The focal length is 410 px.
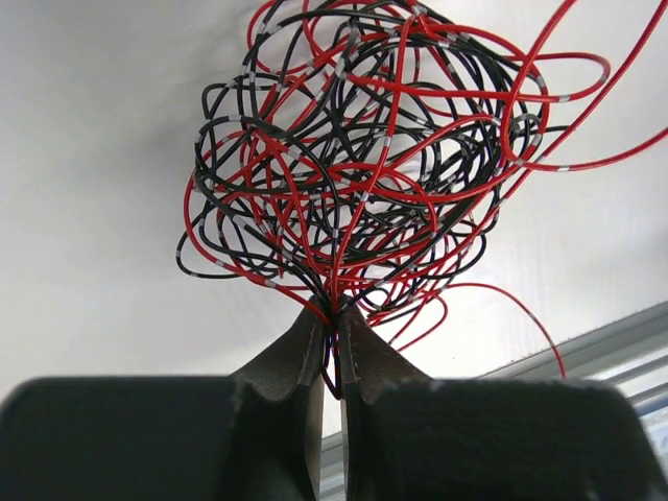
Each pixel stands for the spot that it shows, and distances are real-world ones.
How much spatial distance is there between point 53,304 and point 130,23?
0.399ft

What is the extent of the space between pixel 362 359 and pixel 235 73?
0.365 ft

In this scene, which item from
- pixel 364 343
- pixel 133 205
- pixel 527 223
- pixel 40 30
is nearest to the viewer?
pixel 364 343

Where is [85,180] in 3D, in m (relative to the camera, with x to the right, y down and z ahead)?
(-0.089, -0.030, 0.156)

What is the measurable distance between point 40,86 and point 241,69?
6.7cm

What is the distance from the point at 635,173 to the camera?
0.185 metres

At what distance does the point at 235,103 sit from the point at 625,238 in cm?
20.3

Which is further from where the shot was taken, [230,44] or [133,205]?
[133,205]

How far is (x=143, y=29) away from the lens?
0.441 ft

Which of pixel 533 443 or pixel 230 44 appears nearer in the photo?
pixel 533 443

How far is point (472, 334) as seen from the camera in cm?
22.4

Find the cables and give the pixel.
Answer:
[376, 157]

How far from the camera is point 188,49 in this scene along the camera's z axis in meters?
0.139

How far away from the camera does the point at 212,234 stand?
176 millimetres

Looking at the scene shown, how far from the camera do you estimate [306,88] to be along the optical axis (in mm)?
148

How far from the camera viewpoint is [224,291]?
0.189m

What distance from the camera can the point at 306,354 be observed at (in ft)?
0.299

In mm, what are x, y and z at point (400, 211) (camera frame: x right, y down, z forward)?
(27, -16, 139)
